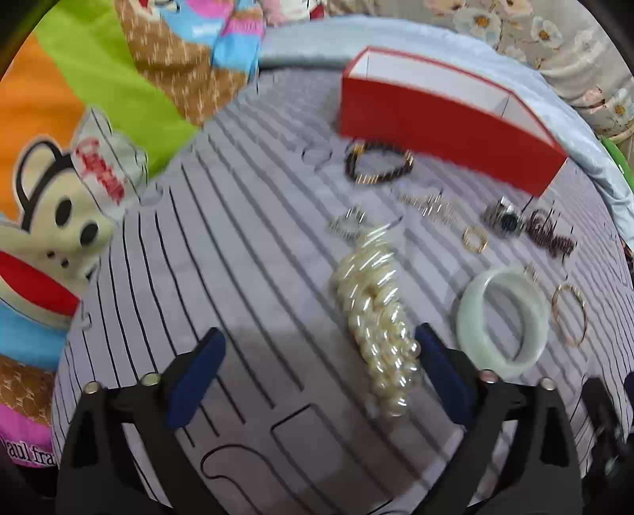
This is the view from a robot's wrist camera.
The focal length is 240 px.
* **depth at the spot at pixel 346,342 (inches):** 4.9
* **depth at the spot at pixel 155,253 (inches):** 6.0
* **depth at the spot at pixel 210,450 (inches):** 3.6
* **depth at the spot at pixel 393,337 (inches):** 4.1
